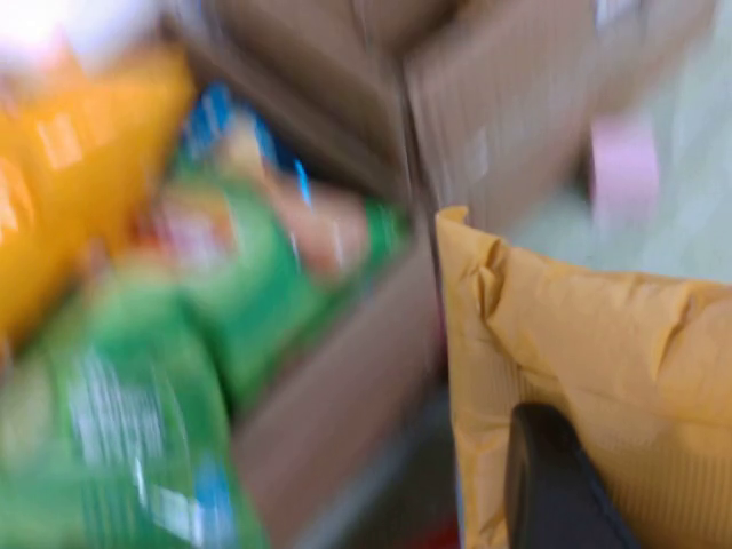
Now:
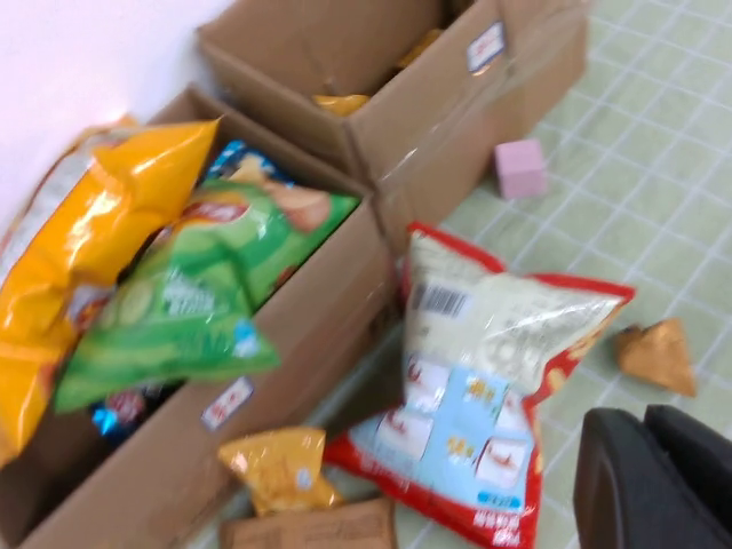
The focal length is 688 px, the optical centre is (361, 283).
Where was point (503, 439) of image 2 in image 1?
out of view
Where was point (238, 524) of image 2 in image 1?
out of view
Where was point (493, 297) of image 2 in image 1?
hidden
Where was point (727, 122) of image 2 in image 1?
out of view
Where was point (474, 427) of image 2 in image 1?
out of view
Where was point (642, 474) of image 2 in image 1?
on the gripper
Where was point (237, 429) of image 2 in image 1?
out of view
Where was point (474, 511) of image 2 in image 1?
out of view
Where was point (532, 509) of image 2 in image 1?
out of view
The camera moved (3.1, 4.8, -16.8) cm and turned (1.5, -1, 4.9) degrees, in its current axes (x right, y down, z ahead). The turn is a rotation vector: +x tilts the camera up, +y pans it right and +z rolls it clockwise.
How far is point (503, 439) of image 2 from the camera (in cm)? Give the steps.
In image 1: out of view, so can't triangulate
Depth by eye ≈ 43.5 cm
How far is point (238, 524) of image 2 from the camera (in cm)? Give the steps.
In image 1: out of view, so can't triangulate
Depth by eye ≈ 47.4 cm
